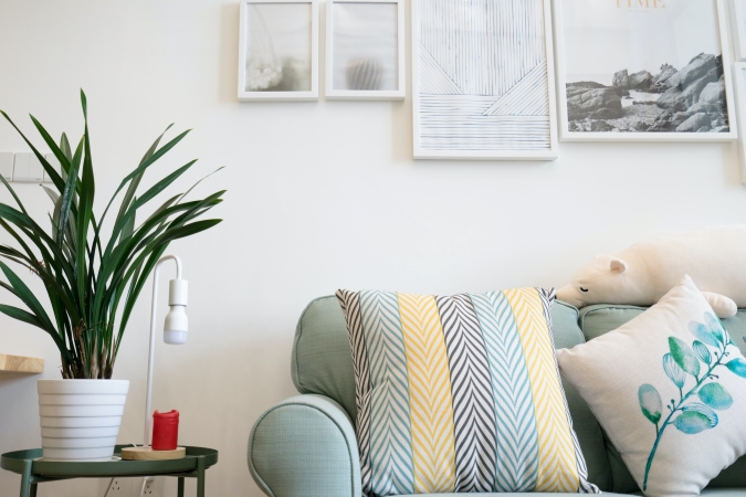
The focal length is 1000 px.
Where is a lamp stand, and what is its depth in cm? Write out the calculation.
Position in the image: (154, 344)
Edge pixels: (143, 445), (167, 255)
Span in pixels = √((167 − 143)² + (445 − 255)²) = 192 px
Physical span ≈ 39.4 cm
Depth = focal length × physical span / span in pixels = 1000 × 39.4 / 192 = 205.2 cm
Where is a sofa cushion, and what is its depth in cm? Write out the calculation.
Position in the image: (339, 376)
Edge pixels: (293, 345), (598, 424)
Span in pixels = √((598 − 293)² + (424 − 345)²) = 315 px
Physical span ≈ 64.7 cm
Depth = focal length × physical span / span in pixels = 1000 × 64.7 / 315 = 205.4 cm
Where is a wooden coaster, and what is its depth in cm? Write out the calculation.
Position in the image: (151, 454)
Edge pixels: (122, 454), (186, 454)
Span in pixels = 186 − 122 = 64 px
Physical span ≈ 11.8 cm
Depth = focal length × physical span / span in pixels = 1000 × 11.8 / 64 = 184.4 cm
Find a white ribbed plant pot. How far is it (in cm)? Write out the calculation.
Position in the image: (81, 418)
Edge pixels: (42, 445), (128, 382)
Span in pixels = √((128 − 42)² + (445 − 382)²) = 107 px
Physical span ≈ 19.5 cm
Depth = focal length × physical span / span in pixels = 1000 × 19.5 / 107 = 182.2 cm
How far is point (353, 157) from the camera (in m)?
2.40
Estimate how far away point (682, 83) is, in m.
2.44
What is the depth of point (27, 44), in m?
2.42
